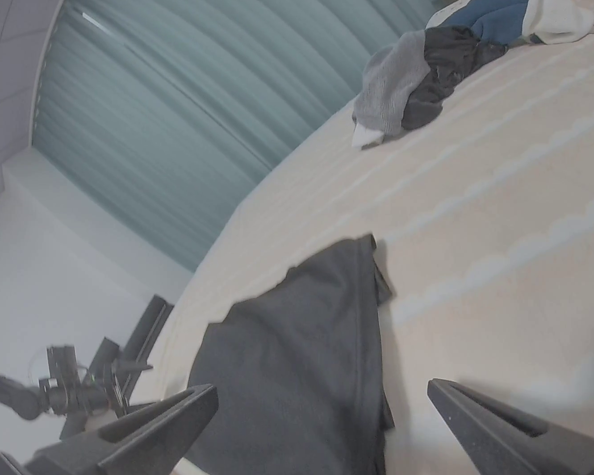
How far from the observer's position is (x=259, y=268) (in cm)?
42.4

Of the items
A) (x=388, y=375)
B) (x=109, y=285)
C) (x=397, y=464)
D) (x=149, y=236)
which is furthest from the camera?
(x=149, y=236)

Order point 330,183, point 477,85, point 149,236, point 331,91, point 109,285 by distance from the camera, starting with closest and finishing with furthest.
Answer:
point 477,85 → point 330,183 → point 331,91 → point 109,285 → point 149,236

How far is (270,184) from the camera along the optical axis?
1.088 meters

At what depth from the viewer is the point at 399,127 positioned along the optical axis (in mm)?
313

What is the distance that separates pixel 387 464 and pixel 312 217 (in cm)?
33.7

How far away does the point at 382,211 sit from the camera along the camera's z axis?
238mm

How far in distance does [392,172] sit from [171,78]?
1831 millimetres

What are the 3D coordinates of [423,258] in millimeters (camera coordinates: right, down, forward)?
(93, 14, 156)

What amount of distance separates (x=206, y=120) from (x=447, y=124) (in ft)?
5.628

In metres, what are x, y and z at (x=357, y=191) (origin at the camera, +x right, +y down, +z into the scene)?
(0.083, -0.065, 0.315)

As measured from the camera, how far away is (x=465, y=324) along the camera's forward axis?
0.101m

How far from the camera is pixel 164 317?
211.5 cm

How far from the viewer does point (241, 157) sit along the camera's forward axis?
1.700 meters

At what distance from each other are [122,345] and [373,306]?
2580 mm

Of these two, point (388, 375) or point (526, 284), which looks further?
point (388, 375)

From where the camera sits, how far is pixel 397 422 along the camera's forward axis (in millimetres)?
91

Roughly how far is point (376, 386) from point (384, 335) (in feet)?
0.131

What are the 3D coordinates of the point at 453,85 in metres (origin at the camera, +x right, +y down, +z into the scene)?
(0.255, -0.268, 0.310)

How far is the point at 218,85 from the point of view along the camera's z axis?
1.406m

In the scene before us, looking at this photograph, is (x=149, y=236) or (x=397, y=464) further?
(x=149, y=236)

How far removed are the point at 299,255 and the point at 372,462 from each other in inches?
10.27

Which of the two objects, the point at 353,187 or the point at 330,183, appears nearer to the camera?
the point at 353,187
